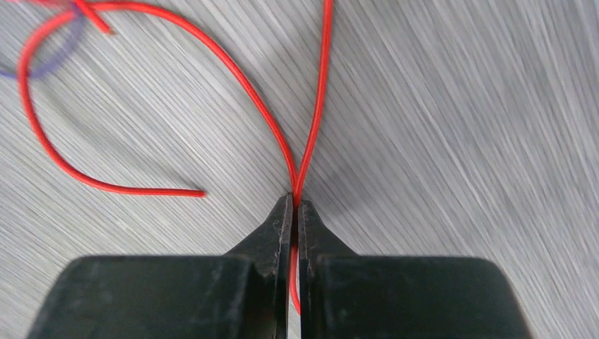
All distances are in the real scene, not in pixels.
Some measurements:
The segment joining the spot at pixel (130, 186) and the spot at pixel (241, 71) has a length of 0.081 m.
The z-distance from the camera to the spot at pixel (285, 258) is 0.080 m.
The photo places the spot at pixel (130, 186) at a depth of 0.150 m.
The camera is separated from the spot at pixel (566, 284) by 0.170 m.
